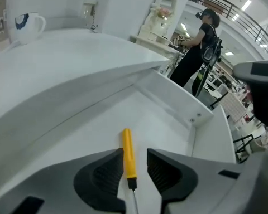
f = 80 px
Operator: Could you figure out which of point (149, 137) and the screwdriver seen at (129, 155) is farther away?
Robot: point (149, 137)
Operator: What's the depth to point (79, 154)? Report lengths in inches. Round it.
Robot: 5
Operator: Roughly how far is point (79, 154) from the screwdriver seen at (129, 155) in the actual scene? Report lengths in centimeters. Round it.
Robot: 9
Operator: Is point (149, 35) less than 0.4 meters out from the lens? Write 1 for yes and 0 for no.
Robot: 0
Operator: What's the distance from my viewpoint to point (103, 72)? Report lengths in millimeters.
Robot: 89
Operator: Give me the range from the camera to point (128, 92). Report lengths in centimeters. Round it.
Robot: 27
